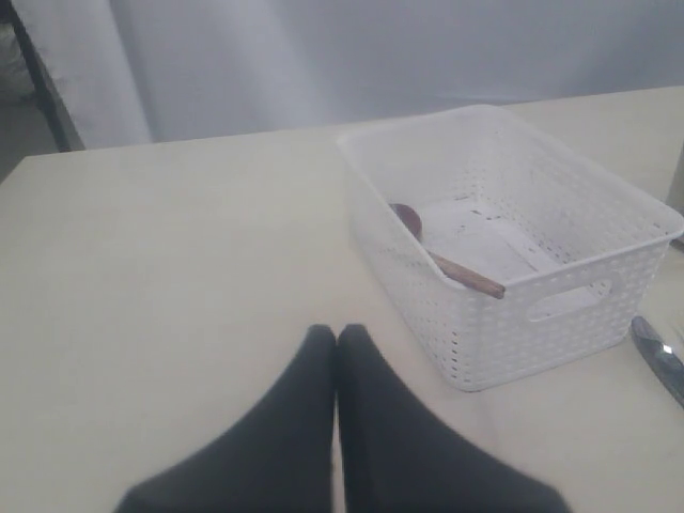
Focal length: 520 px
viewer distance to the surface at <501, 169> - 18 in
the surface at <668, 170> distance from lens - 21 in
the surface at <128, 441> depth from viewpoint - 12 in
